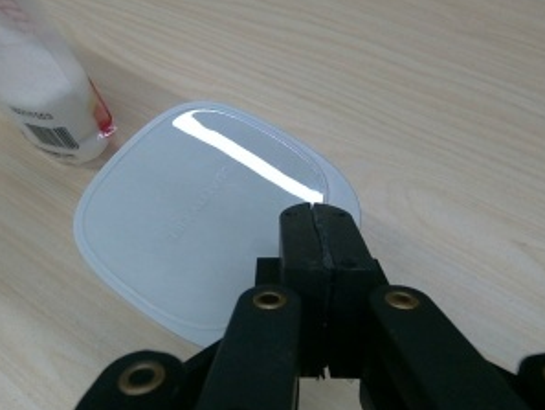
Input: What's the range from the camera to the point at (6, 295)?
Output: 0.239 meters
Input: Seen from the camera, which is farther off, the point at (2, 287) or the point at (355, 100)?
Output: the point at (355, 100)
Input: Is the point at (90, 337) located more distant from the camera compared to the point at (48, 28)?
Output: yes
Input: How far back from the lens is the point at (520, 328)?
Output: 0.214 meters
Input: I want to know how far the point at (523, 287) is from the camera.
Output: 0.223 meters
Input: If I drew a straight line from the point at (48, 28) to the point at (520, 328), how long would it be?
Output: 0.284 meters
